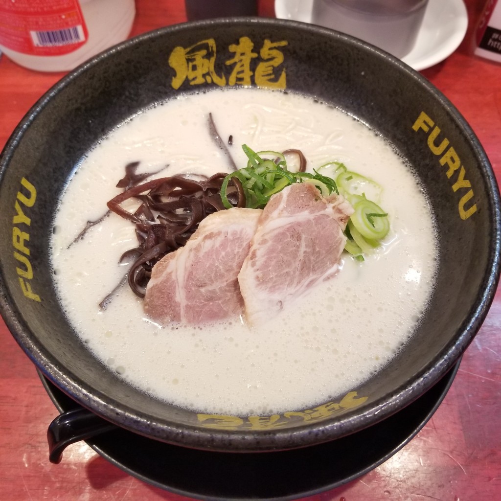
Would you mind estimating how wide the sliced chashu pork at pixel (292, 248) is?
1.5 in
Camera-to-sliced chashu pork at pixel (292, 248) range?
11.8 in
